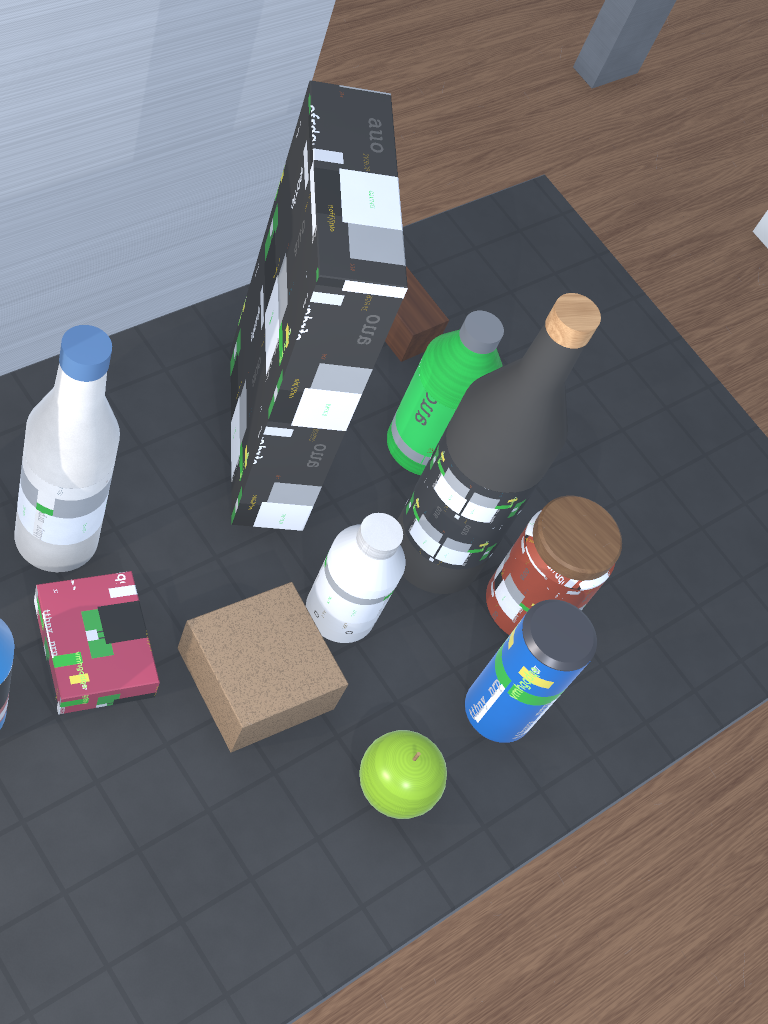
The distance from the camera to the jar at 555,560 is 1032 millimeters.
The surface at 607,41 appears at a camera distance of 2864 millimeters.
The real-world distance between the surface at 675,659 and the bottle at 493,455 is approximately 285 millimeters.
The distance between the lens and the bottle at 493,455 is 973 millimeters.
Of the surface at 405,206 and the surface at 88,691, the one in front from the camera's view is the surface at 88,691.
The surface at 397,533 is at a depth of 1003 millimeters.
